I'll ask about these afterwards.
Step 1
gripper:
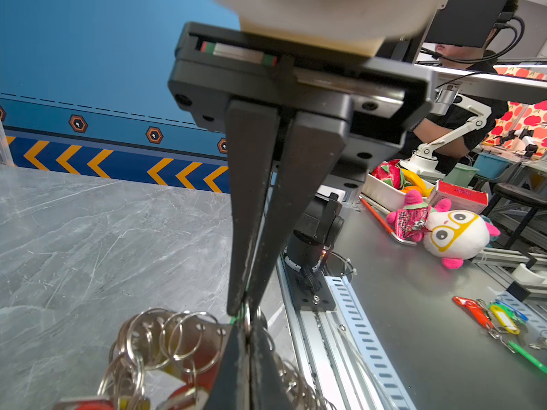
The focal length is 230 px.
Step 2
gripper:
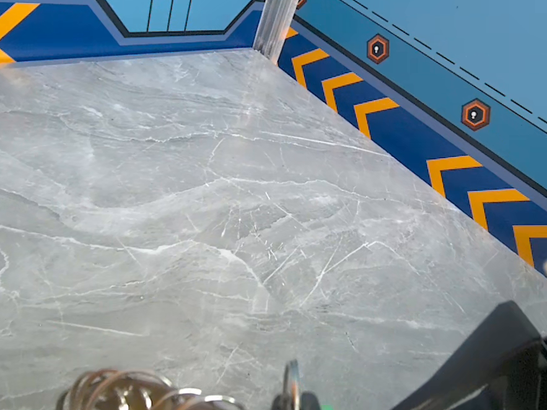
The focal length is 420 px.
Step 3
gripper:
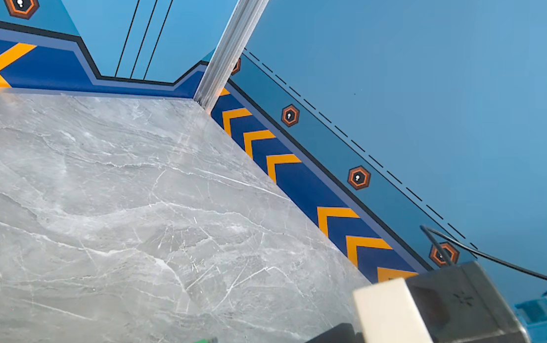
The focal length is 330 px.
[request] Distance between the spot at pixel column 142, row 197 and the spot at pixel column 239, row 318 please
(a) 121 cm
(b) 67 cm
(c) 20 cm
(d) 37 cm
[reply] c
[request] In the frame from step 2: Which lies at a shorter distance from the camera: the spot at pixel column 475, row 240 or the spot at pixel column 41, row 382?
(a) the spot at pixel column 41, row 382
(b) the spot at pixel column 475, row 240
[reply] a
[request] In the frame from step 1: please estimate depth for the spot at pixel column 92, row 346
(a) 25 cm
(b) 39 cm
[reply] a
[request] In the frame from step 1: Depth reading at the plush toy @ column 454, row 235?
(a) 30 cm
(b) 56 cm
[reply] b
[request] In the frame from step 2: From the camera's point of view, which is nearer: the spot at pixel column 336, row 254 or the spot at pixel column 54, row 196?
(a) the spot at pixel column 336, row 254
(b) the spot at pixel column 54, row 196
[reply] b
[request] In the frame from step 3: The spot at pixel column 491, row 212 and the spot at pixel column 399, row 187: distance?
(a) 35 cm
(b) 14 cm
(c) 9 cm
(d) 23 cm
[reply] b
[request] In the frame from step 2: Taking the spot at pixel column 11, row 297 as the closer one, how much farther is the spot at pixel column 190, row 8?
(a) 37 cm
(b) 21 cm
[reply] a
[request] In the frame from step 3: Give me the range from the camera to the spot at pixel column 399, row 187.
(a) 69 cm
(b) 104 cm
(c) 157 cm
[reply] a
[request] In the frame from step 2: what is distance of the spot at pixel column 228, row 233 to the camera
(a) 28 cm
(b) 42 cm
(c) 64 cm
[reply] b
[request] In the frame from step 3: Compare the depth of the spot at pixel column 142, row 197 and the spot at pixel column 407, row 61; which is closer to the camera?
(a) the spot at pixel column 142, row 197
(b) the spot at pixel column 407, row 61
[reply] a
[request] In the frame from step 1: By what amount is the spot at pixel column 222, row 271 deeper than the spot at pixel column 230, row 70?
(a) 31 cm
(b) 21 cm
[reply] a
